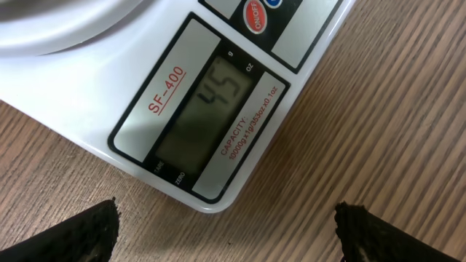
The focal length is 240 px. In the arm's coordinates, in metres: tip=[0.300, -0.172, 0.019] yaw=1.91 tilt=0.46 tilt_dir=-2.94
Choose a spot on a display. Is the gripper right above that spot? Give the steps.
Display: pixel (198, 129)
Going straight down, the gripper lands at: (229, 203)
Gap right in the image ≈ -0.015 m
Gap up in the image ≈ 0.034 m
Image right, in the arm's axes = (cos(yaw), sin(yaw)) = (cos(1.91), sin(1.91)) = (-0.333, 0.943)
Image up, in the arm's axes = (-sin(yaw), cos(yaw)) = (-0.943, -0.333)
Move = gap right · image right + gap up · image up = -0.015 · (-0.333, 0.943) + 0.034 · (-0.943, -0.333) = (-0.027, -0.025) m
Target = tip + move = (0.300, -0.172) + (-0.027, -0.025) = (0.273, -0.197) m
Distance to move = √((-0.027)² + (-0.025)²) = 0.037 m
Lined up (within 0.02 m)? 0.037 ≥ 0.02, so no
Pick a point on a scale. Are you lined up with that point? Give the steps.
Scale: pixel (169, 94)
Going straight down, the gripper lands at: (229, 203)
Gap right in the image ≈ -0.027 m
Gap up in the image ≈ 0.049 m
Image right, in the arm's axes = (cos(yaw), sin(yaw)) = (cos(1.91), sin(1.91)) = (-0.333, 0.943)
Image up, in the arm's axes = (-sin(yaw), cos(yaw)) = (-0.943, -0.333)
Move = gap right · image right + gap up · image up = -0.027 · (-0.333, 0.943) + 0.049 · (-0.943, -0.333) = (-0.037, -0.042) m
Target = tip + move = (0.300, -0.172) + (-0.037, -0.042) = (0.263, -0.214) m
Distance to move = √((-0.037)² + (-0.042)²) = 0.056 m
Lined up (within 0.02 m)? 0.056 ≥ 0.02, so no
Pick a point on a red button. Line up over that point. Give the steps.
Red button: pixel (255, 14)
Going straight down, the gripper lands at: (229, 203)
Gap right in the image ≈ 0.010 m
Gap up in the image ≈ 0.086 m
Image right, in the arm's axes = (cos(yaw), sin(yaw)) = (cos(1.91), sin(1.91)) = (-0.333, 0.943)
Image up, in the arm's axes = (-sin(yaw), cos(yaw)) = (-0.943, -0.333)
Move = gap right · image right + gap up · image up = 0.010 · (-0.333, 0.943) + 0.086 · (-0.943, -0.333) = (-0.084, -0.019) m
Target = tip + move = (0.300, -0.172) + (-0.084, -0.019) = (0.216, -0.191) m
Distance to move = √((-0.084)² + (-0.019)²) = 0.086 m
Lined up before the move (within 0.02 m)? 0.086 ≥ 0.02, so no
